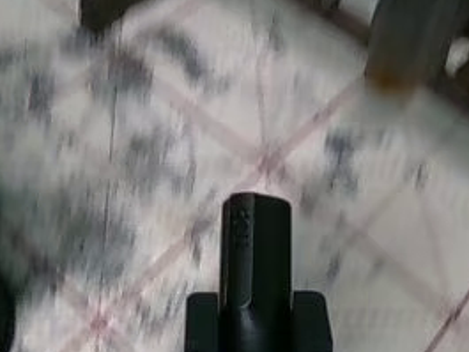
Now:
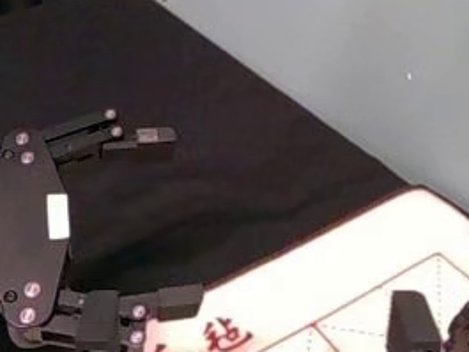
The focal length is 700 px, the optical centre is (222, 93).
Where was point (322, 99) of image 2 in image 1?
out of view
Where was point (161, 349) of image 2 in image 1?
out of view
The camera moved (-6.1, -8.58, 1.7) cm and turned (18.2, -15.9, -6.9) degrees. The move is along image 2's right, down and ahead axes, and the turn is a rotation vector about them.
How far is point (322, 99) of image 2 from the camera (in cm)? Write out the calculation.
In image 1: out of view, so can't triangulate
Depth by eye ≈ 57.9 cm
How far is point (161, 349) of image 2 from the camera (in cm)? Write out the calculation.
In image 1: out of view, so can't triangulate
Depth by eye ≈ 38.5 cm
